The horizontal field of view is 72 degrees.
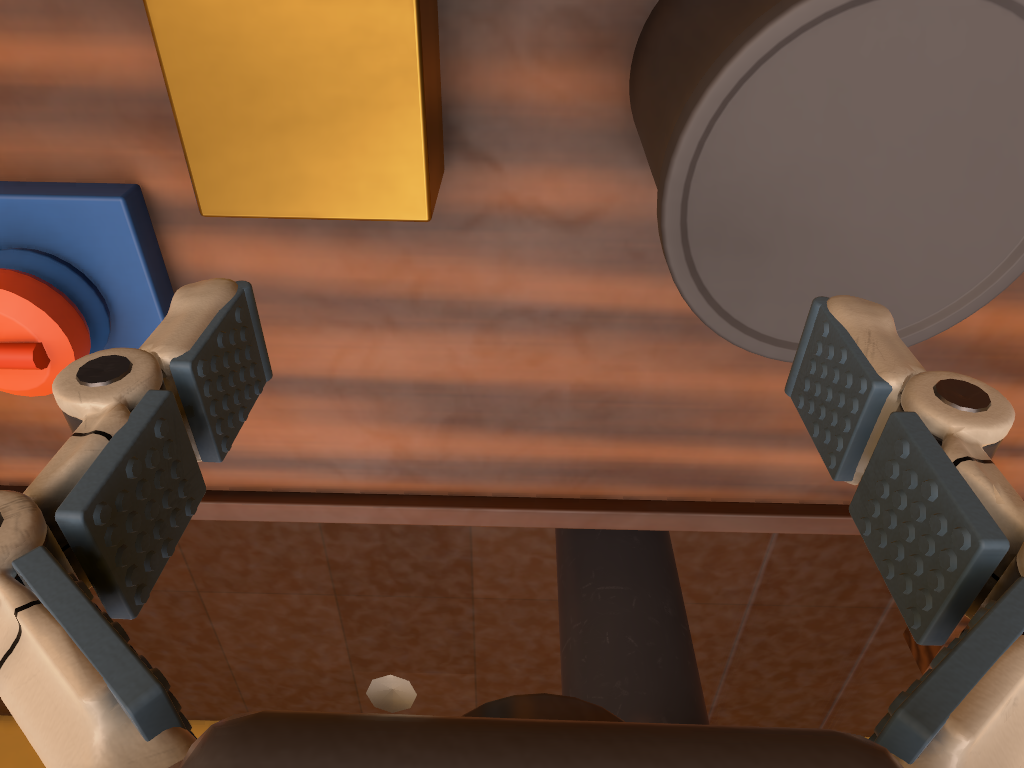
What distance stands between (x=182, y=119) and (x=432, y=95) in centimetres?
8.9

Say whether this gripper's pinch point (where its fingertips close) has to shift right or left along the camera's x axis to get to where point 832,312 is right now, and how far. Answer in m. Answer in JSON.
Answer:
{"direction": "right", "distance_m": 0.055}

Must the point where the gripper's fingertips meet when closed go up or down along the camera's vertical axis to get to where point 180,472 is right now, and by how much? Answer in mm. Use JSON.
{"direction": "down", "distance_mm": 24}

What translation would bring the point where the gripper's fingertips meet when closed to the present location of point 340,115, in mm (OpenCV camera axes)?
(-64, -85, 106)

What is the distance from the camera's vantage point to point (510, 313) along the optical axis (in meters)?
0.357

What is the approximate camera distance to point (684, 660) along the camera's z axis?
560 mm

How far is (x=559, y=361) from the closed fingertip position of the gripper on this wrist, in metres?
0.236

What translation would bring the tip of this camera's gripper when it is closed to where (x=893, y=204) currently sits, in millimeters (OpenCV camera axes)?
(98, -38, 46)

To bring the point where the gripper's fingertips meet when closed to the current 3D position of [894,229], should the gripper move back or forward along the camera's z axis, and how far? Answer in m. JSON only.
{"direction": "forward", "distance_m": 0.050}

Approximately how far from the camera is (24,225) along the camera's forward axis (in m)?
0.313

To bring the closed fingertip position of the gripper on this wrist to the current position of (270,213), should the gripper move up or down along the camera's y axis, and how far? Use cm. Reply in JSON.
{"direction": "up", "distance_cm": 5.6}

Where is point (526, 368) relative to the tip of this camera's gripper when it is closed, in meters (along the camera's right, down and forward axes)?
(0.004, 0.001, 0.238)

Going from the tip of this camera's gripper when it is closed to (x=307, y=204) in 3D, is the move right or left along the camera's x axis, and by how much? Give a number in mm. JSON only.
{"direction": "left", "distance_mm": 81}

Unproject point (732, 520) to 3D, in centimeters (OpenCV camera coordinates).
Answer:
(13.6, 8.4, 43.0)

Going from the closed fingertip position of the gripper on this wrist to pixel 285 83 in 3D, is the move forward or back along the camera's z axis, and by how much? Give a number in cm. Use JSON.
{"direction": "forward", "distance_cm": 10.0}

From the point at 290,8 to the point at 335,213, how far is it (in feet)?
0.230

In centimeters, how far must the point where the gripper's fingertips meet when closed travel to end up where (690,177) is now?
7.4

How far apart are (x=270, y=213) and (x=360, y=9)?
8.3 cm

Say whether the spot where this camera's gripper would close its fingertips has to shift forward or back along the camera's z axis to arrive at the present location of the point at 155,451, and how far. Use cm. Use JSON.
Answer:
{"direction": "back", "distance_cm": 3.9}

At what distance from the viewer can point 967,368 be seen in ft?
1.223
